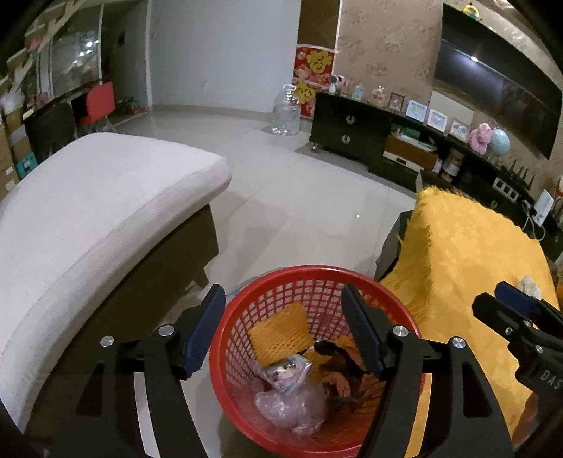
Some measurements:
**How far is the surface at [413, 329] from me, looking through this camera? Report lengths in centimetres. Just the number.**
18.6

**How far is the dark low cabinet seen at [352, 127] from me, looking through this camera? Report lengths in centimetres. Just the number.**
120.4

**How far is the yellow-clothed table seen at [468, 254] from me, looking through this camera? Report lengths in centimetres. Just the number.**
29.8

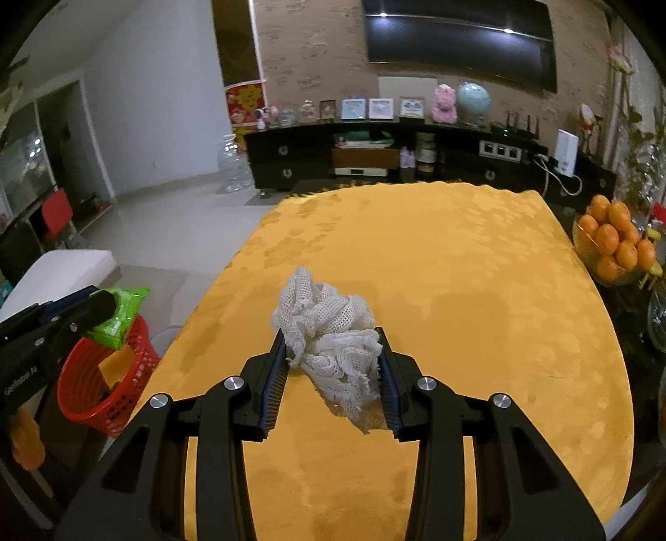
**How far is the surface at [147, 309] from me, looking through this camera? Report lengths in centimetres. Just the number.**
90.2

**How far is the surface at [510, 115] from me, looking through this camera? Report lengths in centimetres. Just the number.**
101.1

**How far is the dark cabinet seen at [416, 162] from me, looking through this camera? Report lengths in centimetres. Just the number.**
137.4

